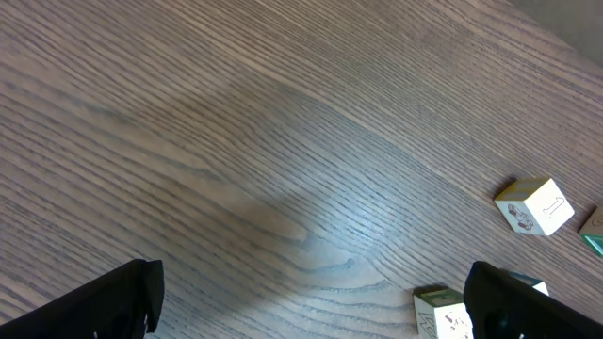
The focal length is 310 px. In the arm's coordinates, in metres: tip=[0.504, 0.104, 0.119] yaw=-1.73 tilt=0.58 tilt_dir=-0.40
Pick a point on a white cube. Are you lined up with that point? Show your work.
White cube: at (532, 202)
Where the gripper would land: (275, 236)
Gap right in the picture ≈ 0.176 m
Gap up in the picture ≈ 0.024 m
Picture right, in the arm's axes = (cos(yaw), sin(yaw)) = (cos(-1.73), sin(-1.73)) = (-0.159, -0.987)
Picture up, in the arm's axes = (-sin(yaw), cos(yaw)) = (0.987, -0.159)
Move = gap right × picture right + gap up × picture up = 0.176 × (-0.159, -0.987) + 0.024 × (0.987, -0.159) = (-0.004, -0.178) m
Goal = tip + move = (0.504, 0.104) + (-0.004, -0.178) = (0.500, -0.074) m
Distance to move = √((-0.004)² + (-0.178)²) = 0.178 m
Lined up (within 0.02 m)? 0.178 ≥ 0.02, so no
